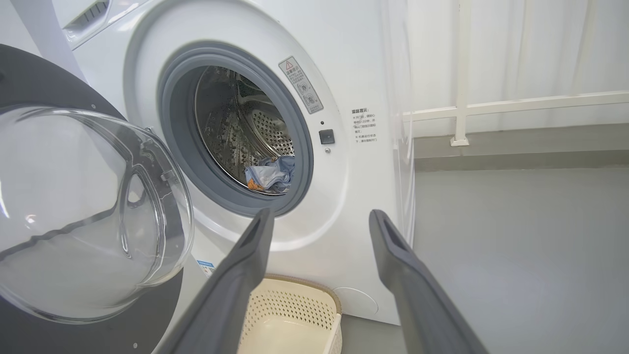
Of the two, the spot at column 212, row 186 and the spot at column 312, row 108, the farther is the spot at column 212, row 186.
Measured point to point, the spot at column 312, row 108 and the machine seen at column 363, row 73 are 0.092 m apart.
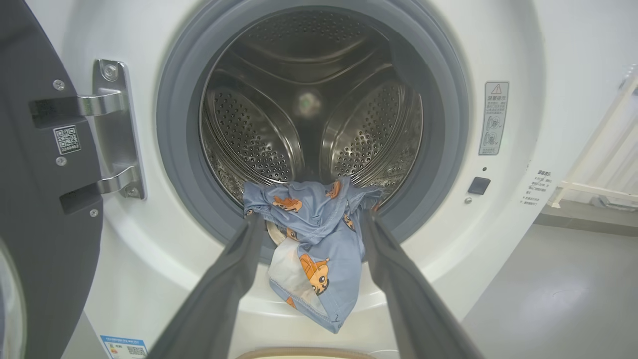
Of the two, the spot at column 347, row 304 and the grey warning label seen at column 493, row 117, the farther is the spot at column 347, row 304.
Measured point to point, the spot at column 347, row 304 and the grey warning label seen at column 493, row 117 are 0.272 m apart.
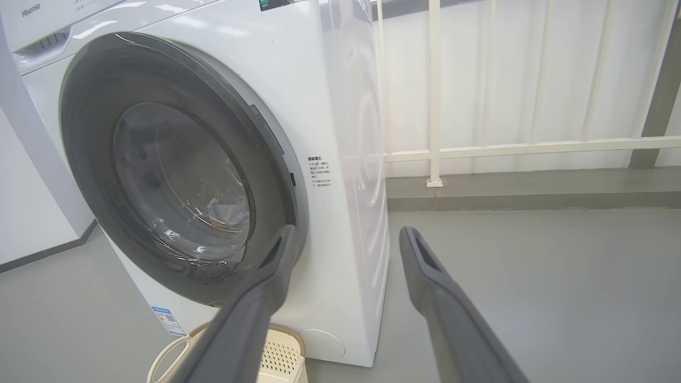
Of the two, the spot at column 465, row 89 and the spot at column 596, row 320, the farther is the spot at column 465, row 89.
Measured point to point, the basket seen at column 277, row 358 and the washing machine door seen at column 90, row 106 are 0.587 m apart.
